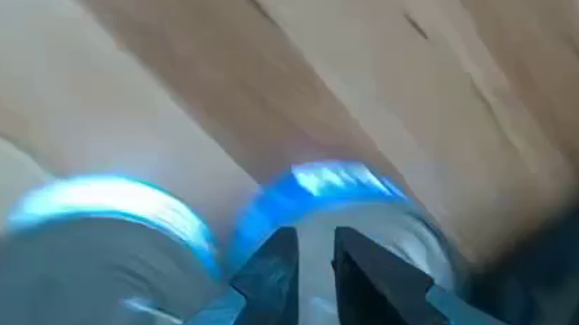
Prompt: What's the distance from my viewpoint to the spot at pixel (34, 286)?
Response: I'd estimate 14.4 cm.

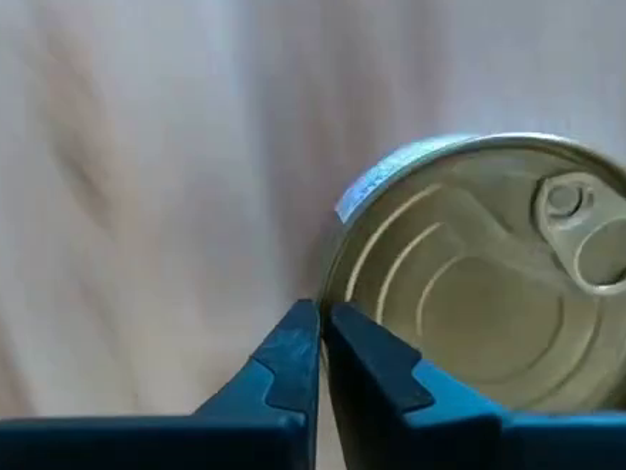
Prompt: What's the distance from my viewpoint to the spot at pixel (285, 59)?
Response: I'd estimate 12.8 cm.

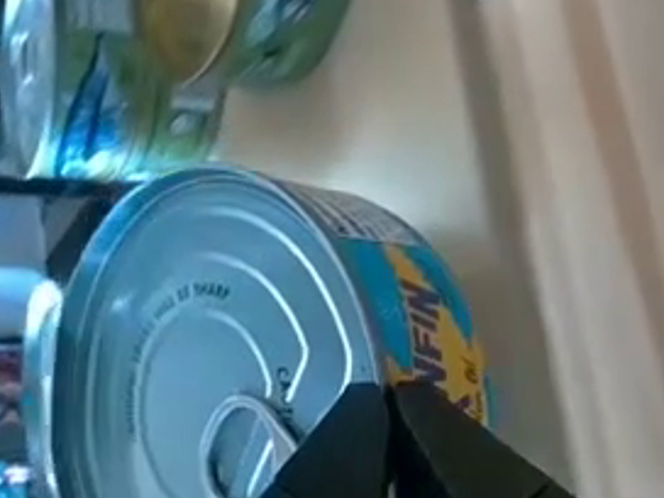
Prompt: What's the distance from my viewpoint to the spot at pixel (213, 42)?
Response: I'd estimate 22.4 cm.

